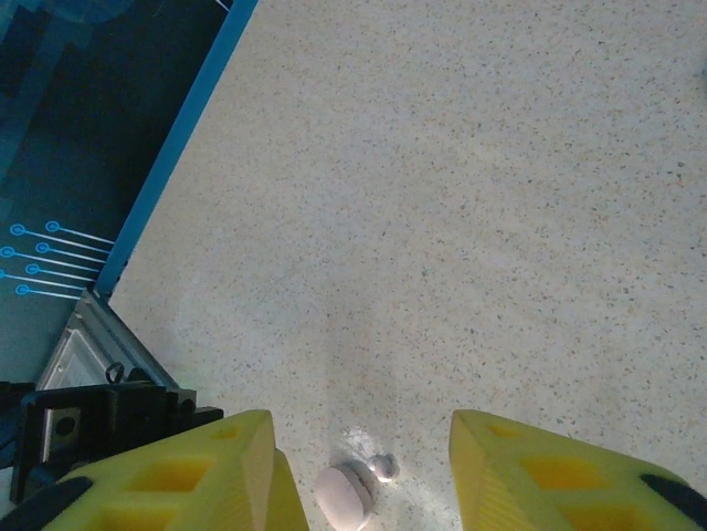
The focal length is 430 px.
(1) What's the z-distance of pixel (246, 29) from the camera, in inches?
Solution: 25.6
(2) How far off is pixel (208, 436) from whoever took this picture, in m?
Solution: 0.077
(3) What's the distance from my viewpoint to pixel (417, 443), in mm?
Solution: 389
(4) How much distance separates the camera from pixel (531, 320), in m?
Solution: 0.361
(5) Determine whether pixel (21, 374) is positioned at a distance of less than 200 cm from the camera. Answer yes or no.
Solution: Yes
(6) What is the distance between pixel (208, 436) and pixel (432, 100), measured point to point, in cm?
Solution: 44.6
